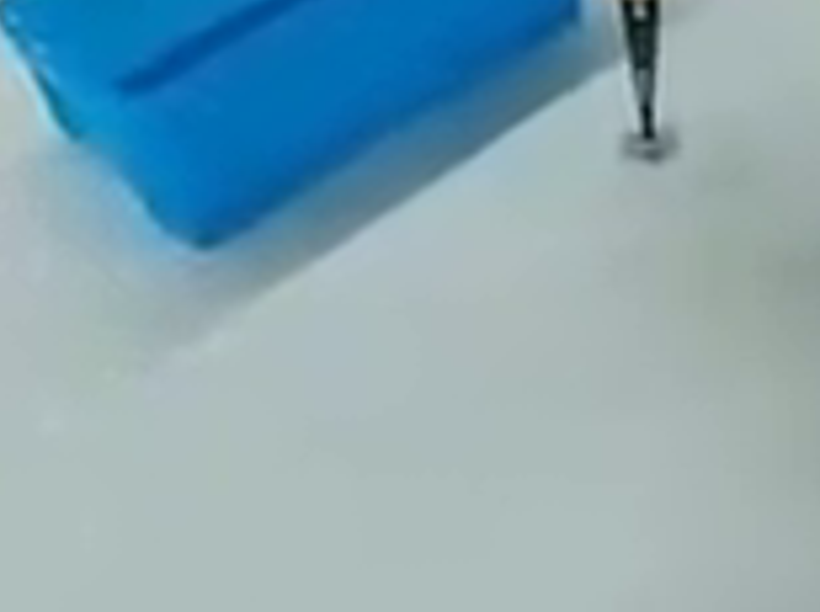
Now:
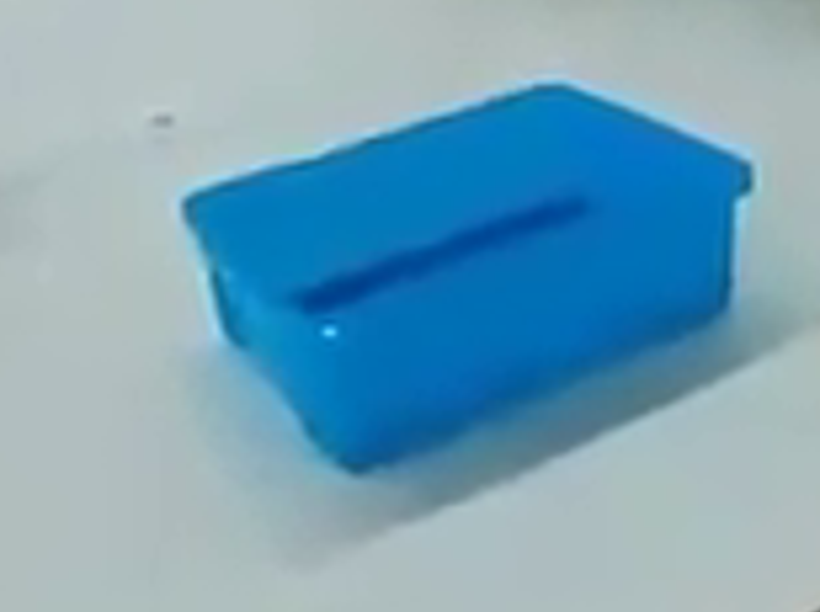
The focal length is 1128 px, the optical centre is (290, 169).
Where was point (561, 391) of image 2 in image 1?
[411, 126]
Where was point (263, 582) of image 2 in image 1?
[125, 381]
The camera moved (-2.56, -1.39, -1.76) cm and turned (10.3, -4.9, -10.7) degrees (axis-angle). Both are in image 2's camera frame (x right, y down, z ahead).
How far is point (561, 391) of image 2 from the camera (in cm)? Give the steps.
In image 1: (411, 126)
Lens distortion: too large to triangulate
Depth ≈ 35.3 cm
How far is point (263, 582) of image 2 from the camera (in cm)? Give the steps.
In image 1: (125, 381)
Lens distortion: too large to triangulate
Depth ≈ 29.5 cm
